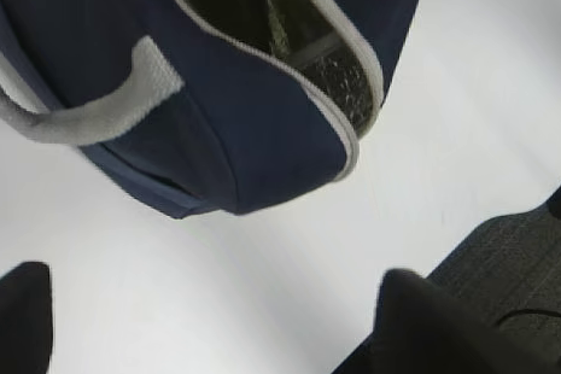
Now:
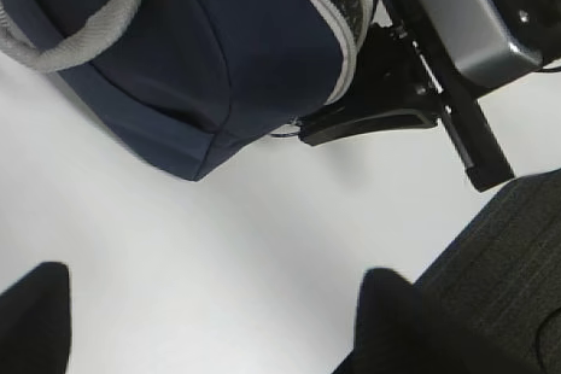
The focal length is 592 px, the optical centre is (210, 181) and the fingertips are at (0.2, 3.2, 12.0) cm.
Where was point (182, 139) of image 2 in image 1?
[172, 195]
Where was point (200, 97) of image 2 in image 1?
[203, 190]
